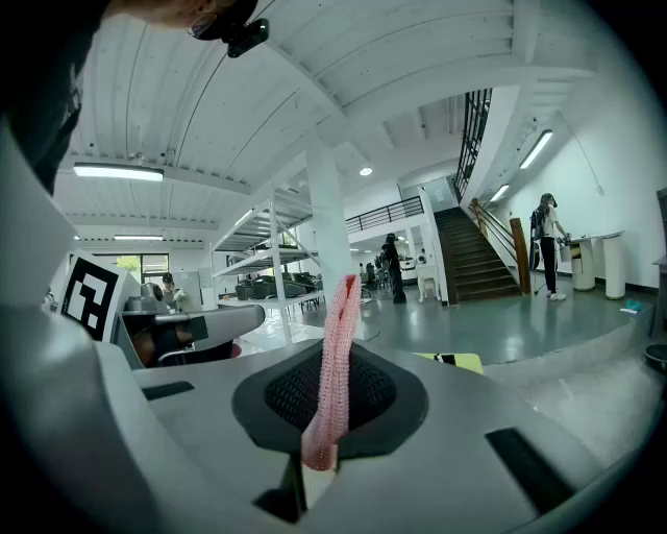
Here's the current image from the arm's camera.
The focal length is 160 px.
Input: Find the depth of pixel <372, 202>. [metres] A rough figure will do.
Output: Roughly 6.2 m
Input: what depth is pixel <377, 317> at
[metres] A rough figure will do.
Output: Roughly 2.5 m
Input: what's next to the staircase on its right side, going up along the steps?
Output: a wooden handrail
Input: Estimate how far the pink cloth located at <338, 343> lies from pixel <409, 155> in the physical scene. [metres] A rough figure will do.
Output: Roughly 6.3 m
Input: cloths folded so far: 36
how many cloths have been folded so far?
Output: 36 cloths
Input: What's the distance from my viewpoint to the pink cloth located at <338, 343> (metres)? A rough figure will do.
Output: Roughly 0.1 m
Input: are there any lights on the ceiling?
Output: yes, there are several lights on the ceiling.
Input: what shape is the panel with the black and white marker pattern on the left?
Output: roughly square
